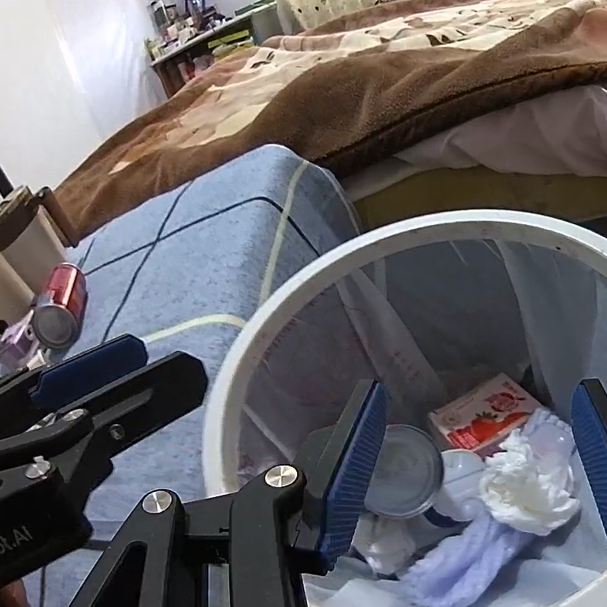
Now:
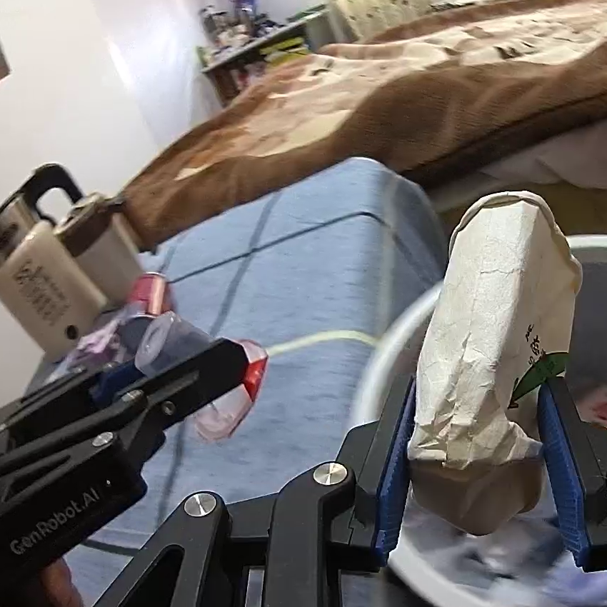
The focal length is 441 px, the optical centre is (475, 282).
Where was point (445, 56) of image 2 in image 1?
[376, 44]
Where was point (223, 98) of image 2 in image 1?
[169, 92]
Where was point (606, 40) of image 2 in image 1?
[535, 24]
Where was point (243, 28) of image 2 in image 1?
[192, 21]
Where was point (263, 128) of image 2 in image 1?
[196, 121]
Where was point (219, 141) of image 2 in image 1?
[154, 134]
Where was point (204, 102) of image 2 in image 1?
[150, 96]
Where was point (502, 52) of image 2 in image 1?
[432, 39]
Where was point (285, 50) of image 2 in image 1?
[231, 43]
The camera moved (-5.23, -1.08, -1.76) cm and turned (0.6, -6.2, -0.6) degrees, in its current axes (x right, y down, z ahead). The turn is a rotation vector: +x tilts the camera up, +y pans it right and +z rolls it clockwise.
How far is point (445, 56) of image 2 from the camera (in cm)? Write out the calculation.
Match in image 1: (376, 44)
Lens distortion: too large to triangulate
Estimated depth ~ 107.4 cm
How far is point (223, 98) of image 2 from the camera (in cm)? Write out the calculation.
Match in image 1: (169, 92)
Lens distortion: too large to triangulate
Estimated depth ~ 219.2 cm
